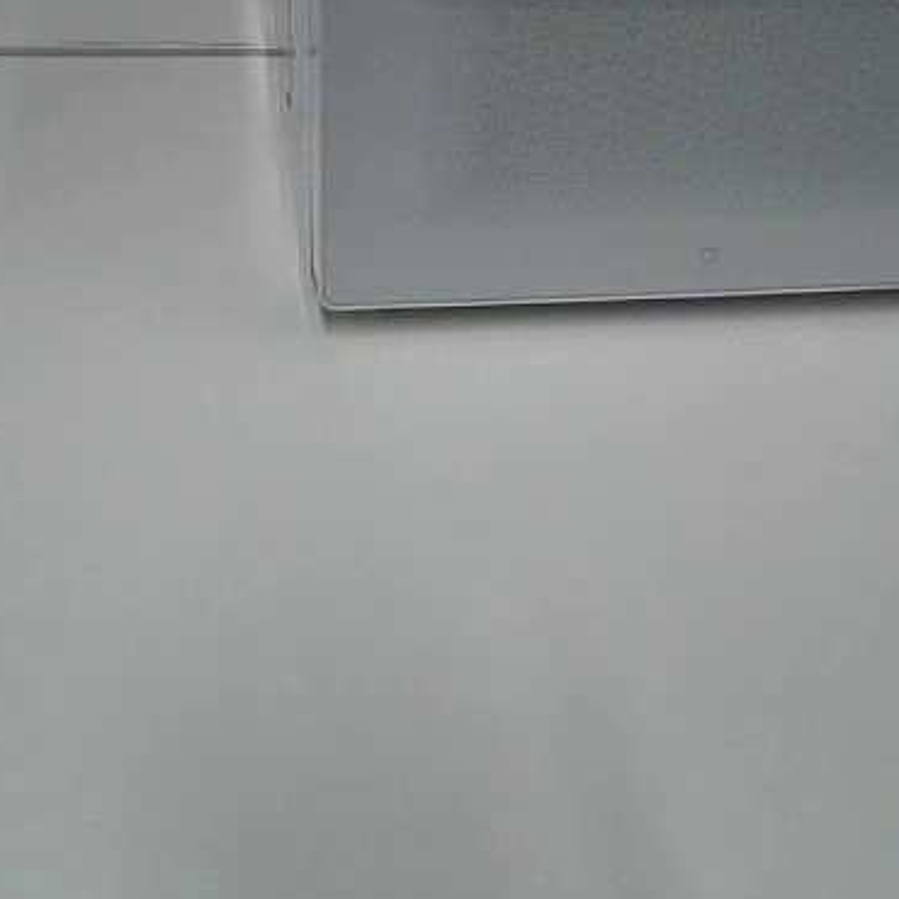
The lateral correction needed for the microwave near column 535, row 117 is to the right.
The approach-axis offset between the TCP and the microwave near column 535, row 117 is 37.5 centimeters.
